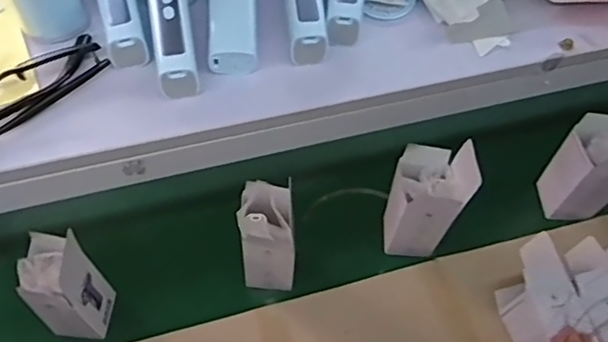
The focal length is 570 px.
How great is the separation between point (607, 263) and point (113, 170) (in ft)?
2.29

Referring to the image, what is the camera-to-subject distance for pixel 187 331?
801 mm

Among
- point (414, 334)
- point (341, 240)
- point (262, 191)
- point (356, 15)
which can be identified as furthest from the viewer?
point (341, 240)

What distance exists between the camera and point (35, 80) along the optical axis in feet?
1.54

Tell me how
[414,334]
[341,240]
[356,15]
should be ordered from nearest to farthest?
1. [356,15]
2. [414,334]
3. [341,240]

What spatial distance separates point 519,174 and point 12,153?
0.80 meters

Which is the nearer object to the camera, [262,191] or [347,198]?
[262,191]

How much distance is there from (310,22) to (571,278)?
0.58m

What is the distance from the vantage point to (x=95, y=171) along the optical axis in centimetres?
47.2

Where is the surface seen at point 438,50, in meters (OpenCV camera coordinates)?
(0.121, -0.108, 0.515)

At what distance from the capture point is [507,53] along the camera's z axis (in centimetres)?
50.8

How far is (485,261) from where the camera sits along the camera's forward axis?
888 millimetres

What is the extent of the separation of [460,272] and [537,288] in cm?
11.7

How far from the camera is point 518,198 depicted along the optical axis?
966mm

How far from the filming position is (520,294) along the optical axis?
2.671 feet

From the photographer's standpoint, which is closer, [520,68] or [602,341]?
[520,68]

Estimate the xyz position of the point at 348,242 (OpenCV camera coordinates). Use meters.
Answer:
(0.071, 0.115, 0.920)

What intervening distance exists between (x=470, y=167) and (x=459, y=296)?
237 mm

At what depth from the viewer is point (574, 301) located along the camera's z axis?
789 mm

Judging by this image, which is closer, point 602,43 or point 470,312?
point 602,43

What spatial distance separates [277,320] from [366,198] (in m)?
0.25

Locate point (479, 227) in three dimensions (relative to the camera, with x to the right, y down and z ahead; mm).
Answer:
(296, 96, 968)

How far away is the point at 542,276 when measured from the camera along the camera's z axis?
0.81m
